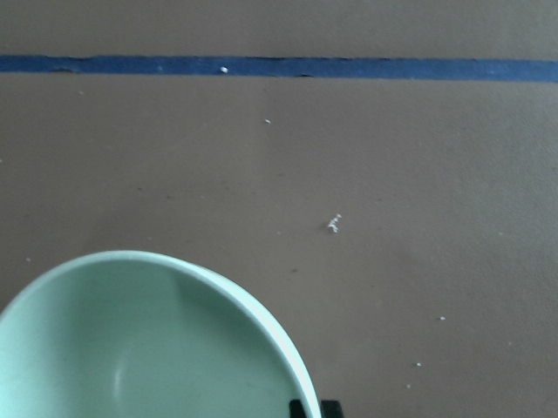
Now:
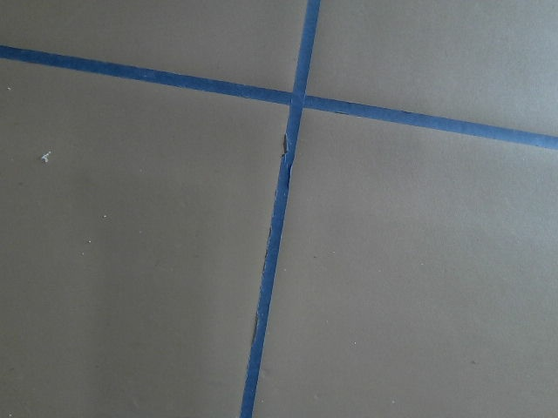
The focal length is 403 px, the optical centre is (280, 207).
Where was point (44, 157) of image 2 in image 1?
[332, 224]
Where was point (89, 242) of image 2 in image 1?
[418, 365]
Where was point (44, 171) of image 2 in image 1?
[331, 248]
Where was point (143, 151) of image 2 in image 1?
[501, 197]
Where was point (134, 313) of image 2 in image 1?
out of view
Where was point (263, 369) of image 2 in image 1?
out of view
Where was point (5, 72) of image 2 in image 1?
[261, 99]
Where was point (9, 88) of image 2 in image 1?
[268, 122]
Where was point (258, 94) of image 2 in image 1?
out of view
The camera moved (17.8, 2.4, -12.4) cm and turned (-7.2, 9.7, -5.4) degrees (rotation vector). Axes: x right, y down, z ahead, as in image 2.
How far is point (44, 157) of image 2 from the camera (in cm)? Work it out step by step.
Match in image 1: (332, 224)
Lens distortion: small
Corrected for the turn = (332, 224) rotated by (7.2, -9.7, 5.4) degrees = (264, 175)
Parallax in x = 264 - 44 = 220 px
Pixels from centre = 264 - 280 = -16 px
Depth = (focal length · move right - pixels from centre · move ahead) / parallax = (403 · 17.8 - (-16) · (-12.4)) / 220 = (7173.4 - 198.4) / 220 = 6975 / 220 = 31.7 cm
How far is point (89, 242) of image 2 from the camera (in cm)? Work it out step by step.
Match in image 1: (418, 365)
Lens distortion: small
Corrected for the turn = (418, 365) rotated by (7.2, -9.7, 5.4) degrees = (330, 312)
Parallax in x = 330 - 89 = 241 px
Pixels from centre = 330 - 280 = 50 px
Depth = (focal length · move right - pixels from centre · move ahead) / parallax = (403 · 17.8 - 50 · (-12.4)) / 241 = (7173.4 - (-620)) / 241 = 7793.4 / 241 = 32.3 cm
